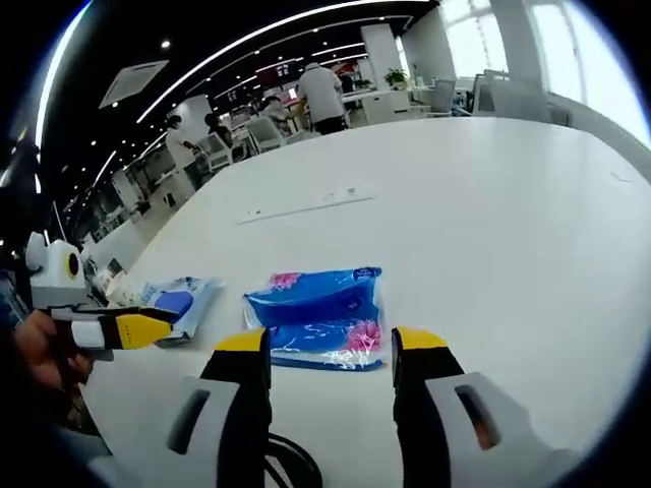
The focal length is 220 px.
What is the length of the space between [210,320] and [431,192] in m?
0.388

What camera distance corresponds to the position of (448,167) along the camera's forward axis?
37.4 centimetres

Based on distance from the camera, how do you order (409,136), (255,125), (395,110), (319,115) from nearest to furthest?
(409,136) < (255,125) < (319,115) < (395,110)

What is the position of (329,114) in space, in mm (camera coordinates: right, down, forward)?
(0, -1492, 2228)

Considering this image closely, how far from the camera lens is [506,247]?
0.196 metres

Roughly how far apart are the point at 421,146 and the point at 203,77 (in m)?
5.705

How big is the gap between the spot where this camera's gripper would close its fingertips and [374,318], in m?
0.064

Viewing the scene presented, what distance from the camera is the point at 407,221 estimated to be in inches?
11.26

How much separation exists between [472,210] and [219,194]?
709mm

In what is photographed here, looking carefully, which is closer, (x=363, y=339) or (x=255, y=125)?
(x=363, y=339)

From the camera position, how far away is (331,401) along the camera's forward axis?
0.464ft

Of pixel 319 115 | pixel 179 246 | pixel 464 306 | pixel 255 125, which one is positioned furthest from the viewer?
pixel 319 115

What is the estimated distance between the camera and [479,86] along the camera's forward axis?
115.9 cm

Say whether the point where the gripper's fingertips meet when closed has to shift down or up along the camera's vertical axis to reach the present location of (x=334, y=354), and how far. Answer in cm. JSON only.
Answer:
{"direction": "down", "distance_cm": 4.6}

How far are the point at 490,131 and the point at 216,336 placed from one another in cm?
88.5

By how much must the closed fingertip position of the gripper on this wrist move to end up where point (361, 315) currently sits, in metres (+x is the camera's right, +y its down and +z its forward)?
(0.018, 0.013, 0.059)

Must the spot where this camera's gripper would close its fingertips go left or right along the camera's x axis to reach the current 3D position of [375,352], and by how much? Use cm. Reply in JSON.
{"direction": "right", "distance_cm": 2.9}

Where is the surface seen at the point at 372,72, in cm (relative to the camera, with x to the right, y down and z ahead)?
(104.5, -402.8, 391.5)

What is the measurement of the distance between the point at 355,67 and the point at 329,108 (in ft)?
10.936

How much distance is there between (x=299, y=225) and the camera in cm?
35.6

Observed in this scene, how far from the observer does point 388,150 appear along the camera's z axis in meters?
0.516

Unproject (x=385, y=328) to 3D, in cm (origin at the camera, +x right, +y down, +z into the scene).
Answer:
(5.1, 8.1, 18.1)

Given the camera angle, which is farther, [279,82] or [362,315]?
[279,82]

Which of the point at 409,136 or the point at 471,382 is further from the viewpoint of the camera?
the point at 409,136

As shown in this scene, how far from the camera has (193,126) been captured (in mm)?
3929

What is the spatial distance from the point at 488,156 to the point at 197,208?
0.859 metres

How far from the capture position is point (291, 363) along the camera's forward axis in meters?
0.179
